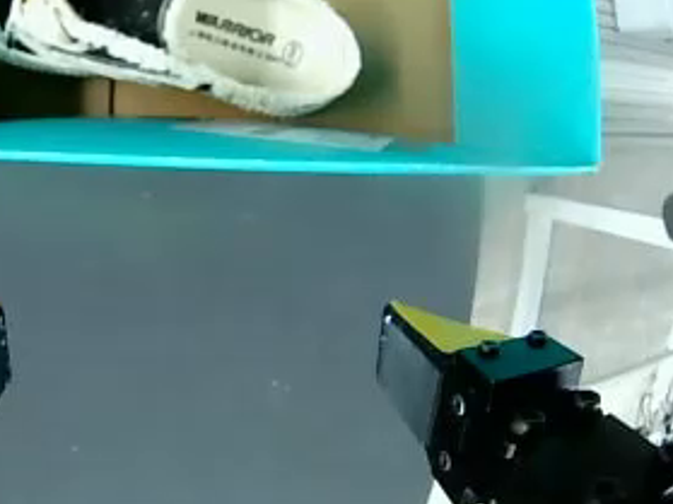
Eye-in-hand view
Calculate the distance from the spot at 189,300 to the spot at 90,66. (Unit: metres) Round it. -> roughly 0.18 metres
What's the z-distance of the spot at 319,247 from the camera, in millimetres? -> roughly 367 millimetres
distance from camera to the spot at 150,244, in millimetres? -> roughly 334 millimetres
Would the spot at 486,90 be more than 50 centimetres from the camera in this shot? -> no
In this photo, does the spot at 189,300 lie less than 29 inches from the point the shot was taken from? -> yes
